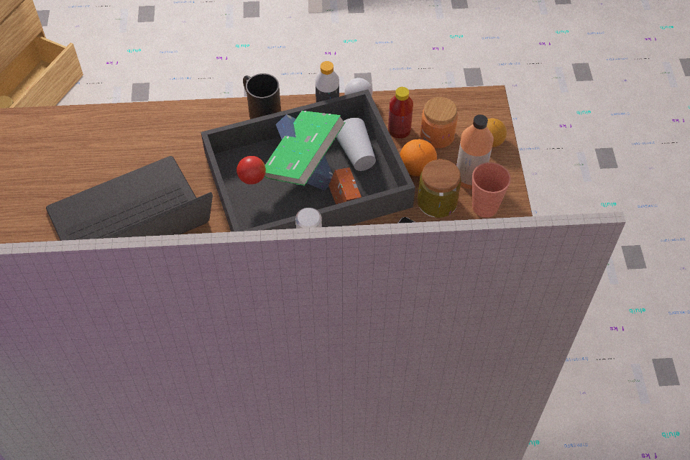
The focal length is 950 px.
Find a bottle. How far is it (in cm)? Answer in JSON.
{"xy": [400, 113], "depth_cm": 215.0}
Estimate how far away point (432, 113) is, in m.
2.138
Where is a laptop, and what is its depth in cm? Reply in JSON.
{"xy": [133, 205], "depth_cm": 209.6}
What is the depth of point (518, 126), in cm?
320.0
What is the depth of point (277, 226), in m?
1.995
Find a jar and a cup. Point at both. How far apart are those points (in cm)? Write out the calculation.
Jar: at (439, 122), depth ≈ 212.9 cm
Cup: at (356, 144), depth ≈ 212.4 cm
Gap in the image plane ≈ 19.2 cm
Depth gap = 212.9 - 212.4 = 0.5 cm
Straight-line distance = sqrt(gap in the image plane^2 + depth gap^2) = sqrt(19.2^2 + 0.5^2) = 19.2 cm
